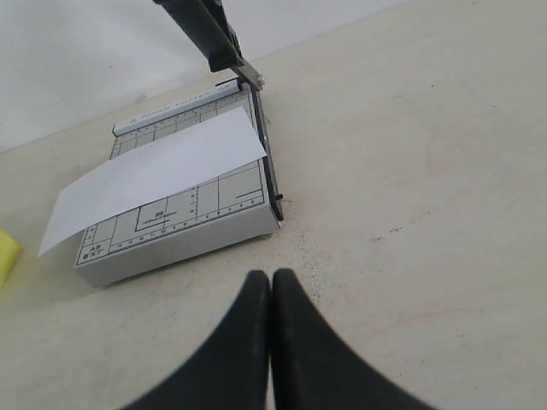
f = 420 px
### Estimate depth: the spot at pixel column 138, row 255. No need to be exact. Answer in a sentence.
The distance between the lens and the spot at pixel column 138, row 255 is 14 in.

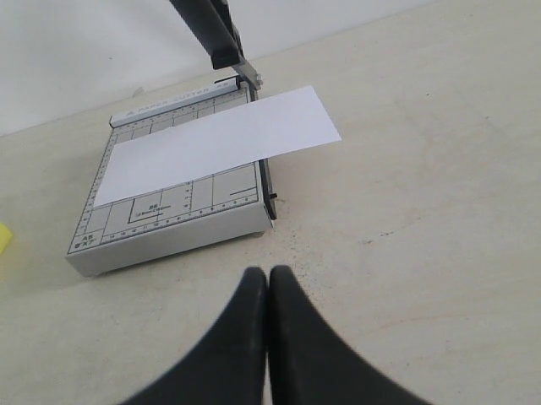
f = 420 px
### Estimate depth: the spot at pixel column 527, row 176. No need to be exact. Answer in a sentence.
The distance between the lens and the spot at pixel column 527, row 176 is 13 in.

